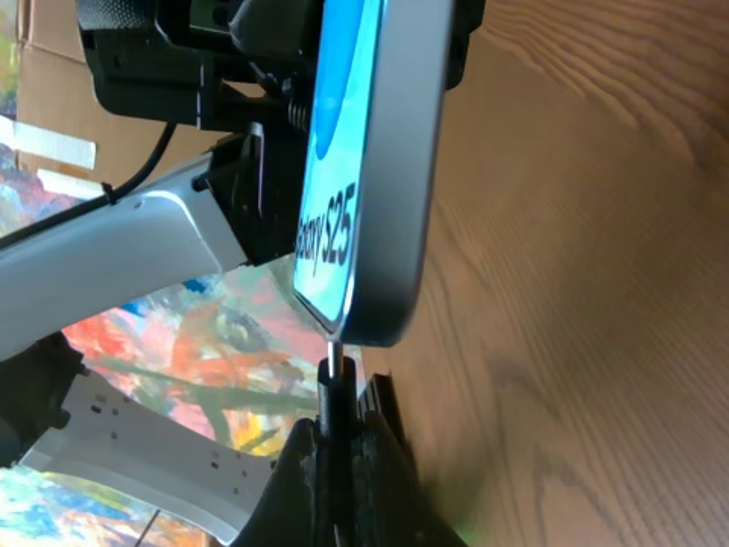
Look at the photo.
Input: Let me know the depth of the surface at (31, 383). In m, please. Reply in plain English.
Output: The estimated depth of the surface at (31, 383) from the camera is 0.30 metres.
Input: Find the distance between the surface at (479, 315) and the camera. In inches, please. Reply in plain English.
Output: The surface at (479, 315) appears at a camera distance of 19 inches.
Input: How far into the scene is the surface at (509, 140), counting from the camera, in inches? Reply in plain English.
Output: Measured from the camera, the surface at (509, 140) is 21 inches away.
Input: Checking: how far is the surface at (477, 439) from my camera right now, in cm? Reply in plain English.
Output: Seen from the camera, the surface at (477, 439) lies at a depth of 44 centimetres.
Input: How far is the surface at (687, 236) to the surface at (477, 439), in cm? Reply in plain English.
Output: The 3D distance between the surface at (687, 236) and the surface at (477, 439) comes to 23 centimetres.
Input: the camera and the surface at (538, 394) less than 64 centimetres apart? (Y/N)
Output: Y
